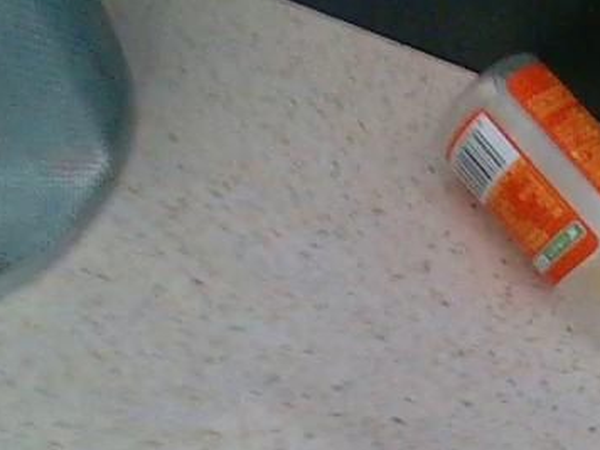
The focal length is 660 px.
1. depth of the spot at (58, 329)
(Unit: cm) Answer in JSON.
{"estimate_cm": 30.3}
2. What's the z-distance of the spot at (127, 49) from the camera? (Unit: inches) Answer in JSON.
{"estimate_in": 14.8}
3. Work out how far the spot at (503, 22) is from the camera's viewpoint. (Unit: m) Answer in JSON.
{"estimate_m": 0.316}
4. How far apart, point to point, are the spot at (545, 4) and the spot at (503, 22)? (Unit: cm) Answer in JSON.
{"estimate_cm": 2.5}
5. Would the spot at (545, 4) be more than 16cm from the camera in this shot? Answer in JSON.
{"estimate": true}
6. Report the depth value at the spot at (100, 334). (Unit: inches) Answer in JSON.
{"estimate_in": 11.8}
